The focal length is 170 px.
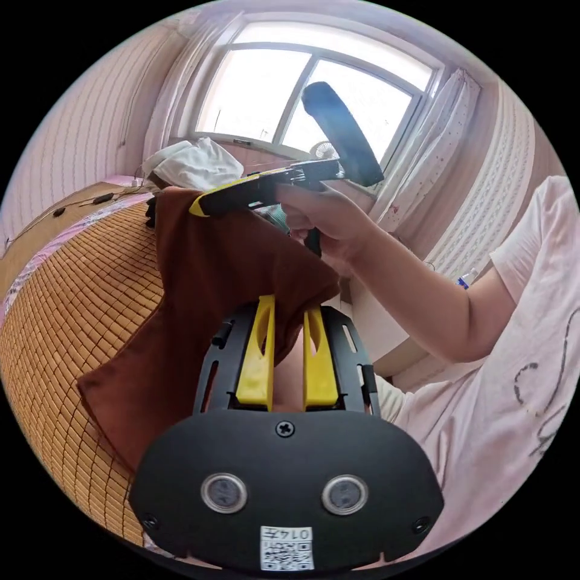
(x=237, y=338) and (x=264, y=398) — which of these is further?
(x=237, y=338)

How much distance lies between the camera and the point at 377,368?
1.10 m

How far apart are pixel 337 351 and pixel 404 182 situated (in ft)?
5.57

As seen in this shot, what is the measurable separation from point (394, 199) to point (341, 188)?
48.1 cm

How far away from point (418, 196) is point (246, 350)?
5.843 feet

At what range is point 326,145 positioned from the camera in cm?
106.4

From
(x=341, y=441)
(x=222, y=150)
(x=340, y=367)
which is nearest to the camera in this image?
(x=341, y=441)

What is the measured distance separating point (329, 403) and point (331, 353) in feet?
0.08

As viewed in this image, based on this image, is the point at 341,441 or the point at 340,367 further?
the point at 340,367

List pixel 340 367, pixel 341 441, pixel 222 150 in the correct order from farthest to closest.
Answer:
1. pixel 222 150
2. pixel 340 367
3. pixel 341 441

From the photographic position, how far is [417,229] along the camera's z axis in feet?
4.44

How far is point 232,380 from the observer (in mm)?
65

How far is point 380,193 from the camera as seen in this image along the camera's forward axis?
48.98 inches

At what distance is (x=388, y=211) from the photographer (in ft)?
4.04

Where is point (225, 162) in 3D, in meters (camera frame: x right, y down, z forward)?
(-0.279, -0.561, 0.547)

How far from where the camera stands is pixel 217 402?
0.06 metres

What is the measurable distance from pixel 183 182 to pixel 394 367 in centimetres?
159.4

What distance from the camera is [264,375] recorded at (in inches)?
2.69

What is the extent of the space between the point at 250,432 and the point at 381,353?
1197 mm

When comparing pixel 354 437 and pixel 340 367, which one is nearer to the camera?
pixel 354 437

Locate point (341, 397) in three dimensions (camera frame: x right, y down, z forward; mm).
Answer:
(21, 42, 61)

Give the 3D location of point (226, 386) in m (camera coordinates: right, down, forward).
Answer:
(-0.028, 0.038, 0.062)

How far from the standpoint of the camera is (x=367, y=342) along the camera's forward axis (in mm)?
1193
